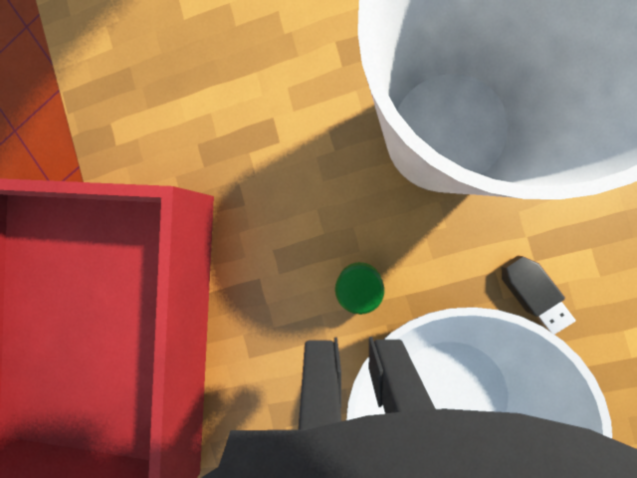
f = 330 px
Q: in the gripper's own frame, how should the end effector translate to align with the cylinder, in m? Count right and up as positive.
(0.009, 0.001)

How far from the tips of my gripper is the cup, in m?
0.138

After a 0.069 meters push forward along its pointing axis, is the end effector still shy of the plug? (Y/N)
N

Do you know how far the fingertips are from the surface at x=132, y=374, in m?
0.151

